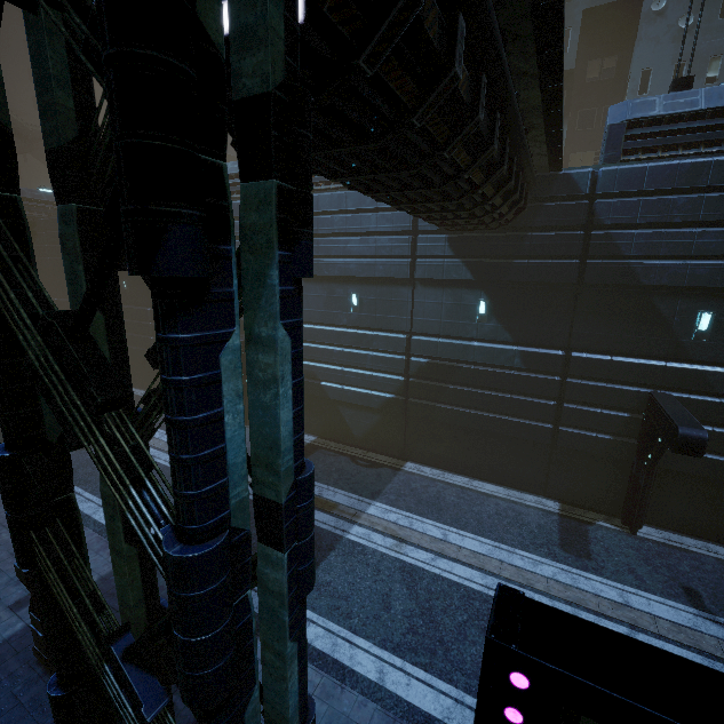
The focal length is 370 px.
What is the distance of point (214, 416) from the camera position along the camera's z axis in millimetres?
2309

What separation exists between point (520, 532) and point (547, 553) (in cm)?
104

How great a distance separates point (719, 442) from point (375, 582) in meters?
11.6

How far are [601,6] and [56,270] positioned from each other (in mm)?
40953

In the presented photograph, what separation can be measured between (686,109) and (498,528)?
14.2m

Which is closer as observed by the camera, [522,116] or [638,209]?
[522,116]

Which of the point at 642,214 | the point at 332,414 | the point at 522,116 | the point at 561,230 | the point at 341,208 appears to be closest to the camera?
the point at 522,116

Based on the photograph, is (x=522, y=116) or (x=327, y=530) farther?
(x=327, y=530)

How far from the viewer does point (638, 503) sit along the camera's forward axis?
12.3 metres

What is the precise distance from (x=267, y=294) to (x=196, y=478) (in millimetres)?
1334

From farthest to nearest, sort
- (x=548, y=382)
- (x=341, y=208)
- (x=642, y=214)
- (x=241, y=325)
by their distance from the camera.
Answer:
(x=241, y=325), (x=341, y=208), (x=548, y=382), (x=642, y=214)

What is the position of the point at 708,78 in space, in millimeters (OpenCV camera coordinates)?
(18912, -15497, 20069)

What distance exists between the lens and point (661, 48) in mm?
20596

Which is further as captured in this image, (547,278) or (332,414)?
(332,414)

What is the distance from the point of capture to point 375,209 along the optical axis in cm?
1544

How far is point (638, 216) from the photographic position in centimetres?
1140

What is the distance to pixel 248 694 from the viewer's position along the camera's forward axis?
9.79 feet

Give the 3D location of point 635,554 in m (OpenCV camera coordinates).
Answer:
(8.71, 6.13, 11.65)

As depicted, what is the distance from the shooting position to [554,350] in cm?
1330

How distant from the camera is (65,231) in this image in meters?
3.78

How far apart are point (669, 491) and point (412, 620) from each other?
1013cm

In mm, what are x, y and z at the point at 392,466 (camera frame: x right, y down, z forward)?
(1386, 4743, 16649)

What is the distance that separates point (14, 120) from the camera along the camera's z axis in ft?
118
